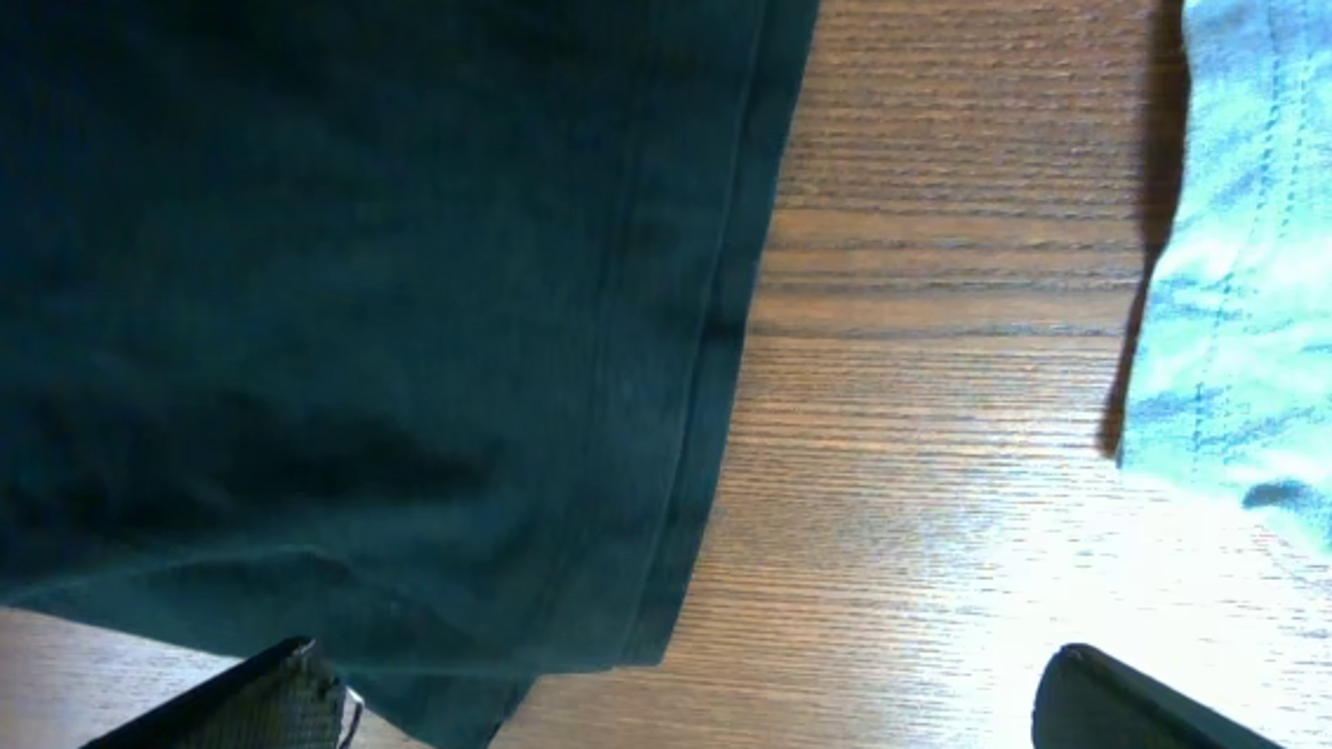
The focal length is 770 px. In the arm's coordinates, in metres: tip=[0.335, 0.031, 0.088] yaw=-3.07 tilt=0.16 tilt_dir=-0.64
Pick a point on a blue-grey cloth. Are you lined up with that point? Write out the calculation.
Blue-grey cloth: at (1286, 403)
Where the gripper would land: (736, 419)
Gap right in the picture ≈ 0.119 m
Gap up in the picture ≈ 0.012 m
Picture right, in the arm's axes = (cos(yaw), sin(yaw)) = (cos(-3.07), sin(-3.07)) = (-0.997, -0.072)
Picture up, in the arm's axes = (-sin(yaw), cos(yaw)) = (0.072, -0.997)
Move = gap right * picture right + gap up * picture up = 0.119 * (-0.997, -0.072) + 0.012 * (0.072, -0.997) = (-0.118, -0.021) m
Target = tip + move = (0.335, 0.031) + (-0.118, -0.021) = (0.217, 0.010) m
Distance to move = sqrt((-0.118)^2 + (-0.021)^2) = 0.120 m
Lined up (within 0.02 m)? 0.120 >= 0.02, so no
